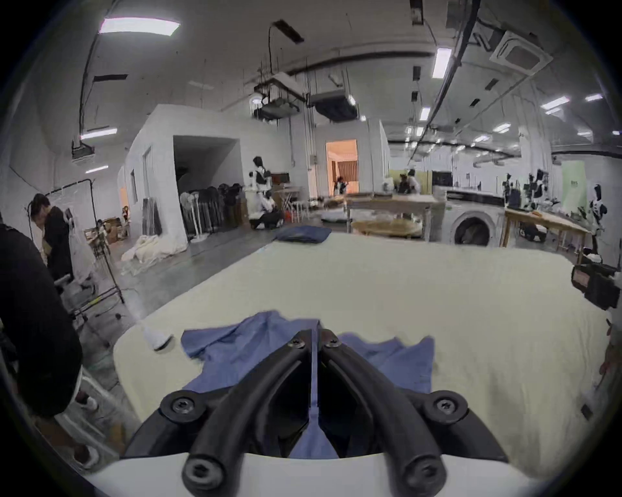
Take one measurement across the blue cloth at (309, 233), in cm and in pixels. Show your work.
True size ≈ 28.0 cm
Edge pixels: (279, 232), (328, 235)
Apparent size = sqrt((328 - 279)^2 + (235 - 232)^2) = 49 px
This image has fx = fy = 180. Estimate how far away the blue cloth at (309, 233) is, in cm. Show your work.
Depth = focal length * true size / apparent size = 180 * 28.0 / 49 = 102.9 cm
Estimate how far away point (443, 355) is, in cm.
27.3
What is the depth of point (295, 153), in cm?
582.3
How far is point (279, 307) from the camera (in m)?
0.472
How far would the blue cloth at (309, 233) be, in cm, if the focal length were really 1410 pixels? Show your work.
Depth = focal length * true size / apparent size = 1410 * 28.0 / 49 = 805.7 cm
